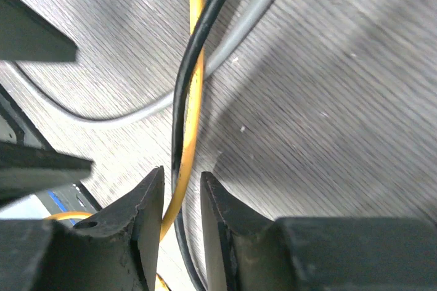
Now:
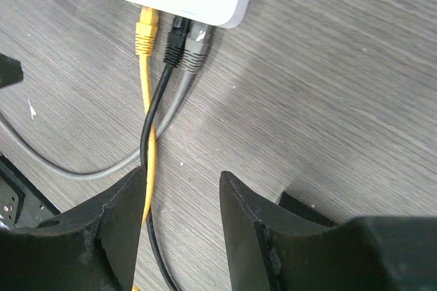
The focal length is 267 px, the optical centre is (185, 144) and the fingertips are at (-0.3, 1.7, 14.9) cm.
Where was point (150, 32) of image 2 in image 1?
out of view
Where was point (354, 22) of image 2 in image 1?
out of view
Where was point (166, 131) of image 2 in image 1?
[223, 67]
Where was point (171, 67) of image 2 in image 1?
out of view
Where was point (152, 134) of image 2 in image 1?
[199, 72]
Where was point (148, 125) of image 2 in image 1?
[191, 60]
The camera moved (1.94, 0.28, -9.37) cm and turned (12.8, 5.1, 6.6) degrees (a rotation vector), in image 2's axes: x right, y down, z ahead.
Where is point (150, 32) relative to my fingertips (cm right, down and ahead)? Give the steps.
In image 1: out of view, so can't triangulate
Depth ≈ 19.1 cm
Right of the camera = (x - centre x) · depth / focal length = (150 - 185) · 19.1 / 267 = -2.5 cm
Down from the camera = (y - centre y) · depth / focal length = (32 - 144) · 19.1 / 267 = -8.0 cm
Offset = (right, down, depth) - fingertips = (-2.5, -8.0, 19.1) - (-0.3, 1.7, 14.9) = (-2.2, -9.7, 4.2) cm
Between the fingers? no
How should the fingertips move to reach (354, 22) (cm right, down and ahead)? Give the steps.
In image 1: out of view, so can't triangulate
Depth ≈ 14.6 cm
Right of the camera ≈ 9.4 cm
Down from the camera ≈ -6.8 cm
Offset = (right, down, depth) - fingertips = (9.4, -6.8, 14.6) - (-0.3, 1.7, 14.9) = (9.7, -8.5, -0.3) cm
Between the fingers? no
